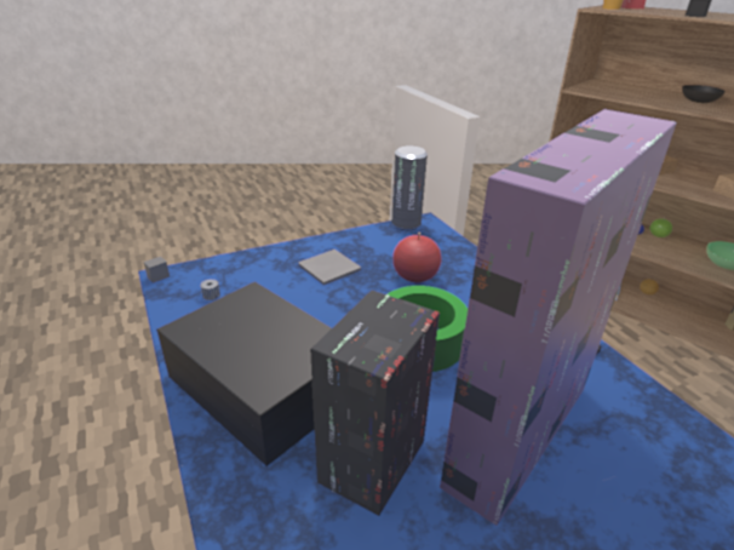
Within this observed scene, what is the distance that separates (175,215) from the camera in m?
2.727

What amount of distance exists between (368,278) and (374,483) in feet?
1.240

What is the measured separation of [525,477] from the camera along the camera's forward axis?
0.456 meters

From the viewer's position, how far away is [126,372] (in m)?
1.711

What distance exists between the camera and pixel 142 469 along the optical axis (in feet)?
4.570

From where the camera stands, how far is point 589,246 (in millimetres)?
317

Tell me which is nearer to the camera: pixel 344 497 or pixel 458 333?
pixel 344 497

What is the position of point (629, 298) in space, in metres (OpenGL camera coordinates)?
(1.095, -0.098, -2.130)

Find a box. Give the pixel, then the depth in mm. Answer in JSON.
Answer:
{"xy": [372, 396], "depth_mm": 364}

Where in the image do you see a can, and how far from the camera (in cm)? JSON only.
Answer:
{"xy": [408, 187], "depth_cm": 83.8}

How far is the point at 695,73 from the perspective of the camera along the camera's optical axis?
182.2 centimetres

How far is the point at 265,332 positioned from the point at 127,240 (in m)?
2.229

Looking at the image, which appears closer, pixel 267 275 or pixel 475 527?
pixel 475 527

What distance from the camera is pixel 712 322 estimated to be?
199.9cm

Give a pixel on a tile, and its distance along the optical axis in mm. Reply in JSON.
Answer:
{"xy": [328, 267], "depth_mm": 765}

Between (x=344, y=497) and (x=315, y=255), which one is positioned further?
(x=315, y=255)

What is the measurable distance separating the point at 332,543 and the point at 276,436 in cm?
10.4

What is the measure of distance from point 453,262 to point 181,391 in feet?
1.448

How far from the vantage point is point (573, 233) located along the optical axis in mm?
281

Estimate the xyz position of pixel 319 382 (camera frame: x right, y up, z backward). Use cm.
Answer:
(-3.6, -8.2, -38.8)
